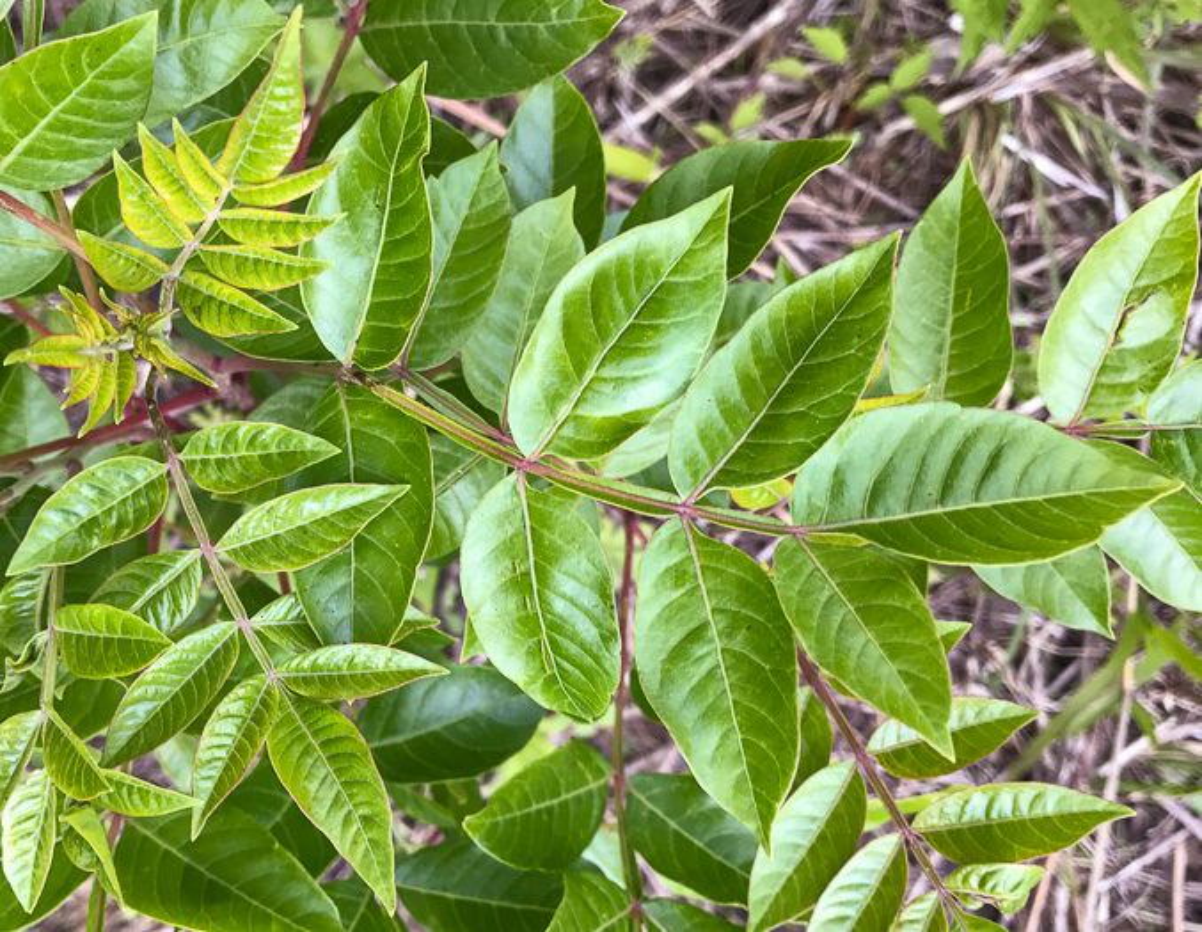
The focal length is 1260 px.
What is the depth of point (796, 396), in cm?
25.7
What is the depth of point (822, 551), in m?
0.268
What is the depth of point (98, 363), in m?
0.264
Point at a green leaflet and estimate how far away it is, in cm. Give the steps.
Position in the image: (966, 487)
Edge pixels: (799, 476), (1169, 490)
Size in the image = sqrt((1169 - 799)**2 + (490 - 476)**2) = 370 px
Actual size ~ 7.2 cm
Depth = focal length * actual size / size in the image = 1260 * 7.2 / 370 = 24.5 cm
